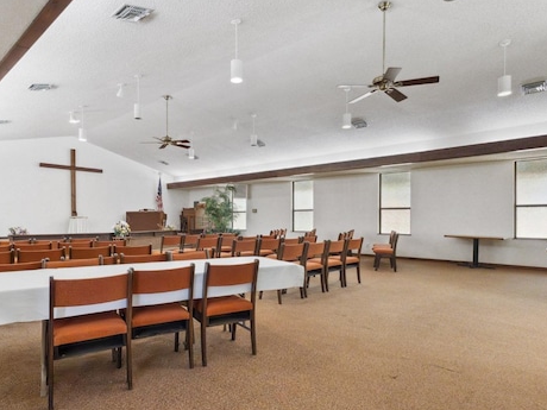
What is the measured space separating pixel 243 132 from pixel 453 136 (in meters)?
4.92

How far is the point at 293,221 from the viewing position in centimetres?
1280

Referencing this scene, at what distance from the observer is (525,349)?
11.0 ft

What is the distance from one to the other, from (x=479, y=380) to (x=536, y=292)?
13.3 ft

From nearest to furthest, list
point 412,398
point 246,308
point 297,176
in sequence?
1. point 412,398
2. point 246,308
3. point 297,176

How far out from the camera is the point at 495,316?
4.42 metres

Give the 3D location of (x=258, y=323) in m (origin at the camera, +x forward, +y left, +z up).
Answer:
(3.82, 0.17, -1.29)

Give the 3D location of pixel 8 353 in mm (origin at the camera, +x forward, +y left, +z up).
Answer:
(2826, 2278, -1279)

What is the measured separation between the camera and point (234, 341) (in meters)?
3.30

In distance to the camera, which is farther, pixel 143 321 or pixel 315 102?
pixel 315 102

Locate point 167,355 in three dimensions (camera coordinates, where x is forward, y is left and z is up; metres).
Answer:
(2.91, 0.91, -1.28)

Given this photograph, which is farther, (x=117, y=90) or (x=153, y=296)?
(x=117, y=90)

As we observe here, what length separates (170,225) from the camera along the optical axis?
1448 centimetres

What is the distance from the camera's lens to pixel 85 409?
205 centimetres

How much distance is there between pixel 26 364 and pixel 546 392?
12.4 ft

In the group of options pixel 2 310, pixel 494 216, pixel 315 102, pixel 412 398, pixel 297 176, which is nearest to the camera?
pixel 2 310

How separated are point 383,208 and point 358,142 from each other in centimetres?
236

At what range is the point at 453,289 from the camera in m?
6.04

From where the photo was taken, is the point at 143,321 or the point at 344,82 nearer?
the point at 143,321

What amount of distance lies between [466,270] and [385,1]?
6.10 meters

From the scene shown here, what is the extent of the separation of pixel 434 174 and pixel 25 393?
31.6 ft

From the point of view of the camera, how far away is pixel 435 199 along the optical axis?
9.61 m

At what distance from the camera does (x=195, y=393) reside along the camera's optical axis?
7.53 ft
